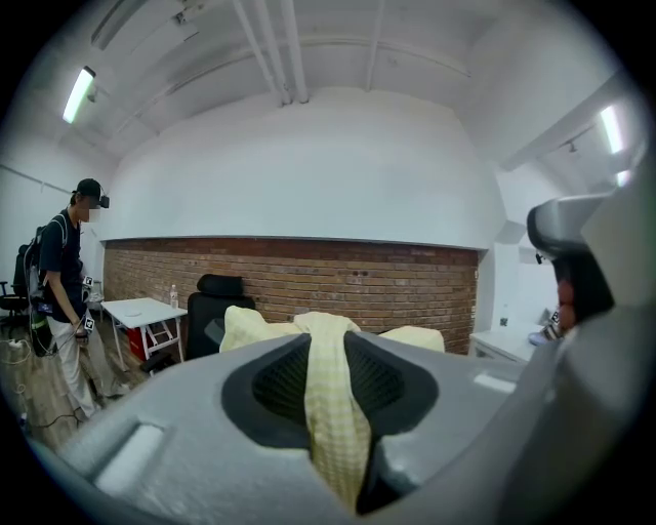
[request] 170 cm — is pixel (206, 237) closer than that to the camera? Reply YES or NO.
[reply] YES
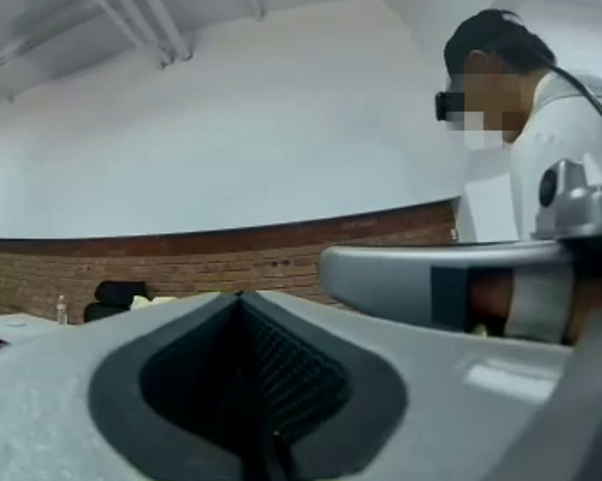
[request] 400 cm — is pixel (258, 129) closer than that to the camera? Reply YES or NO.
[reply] YES
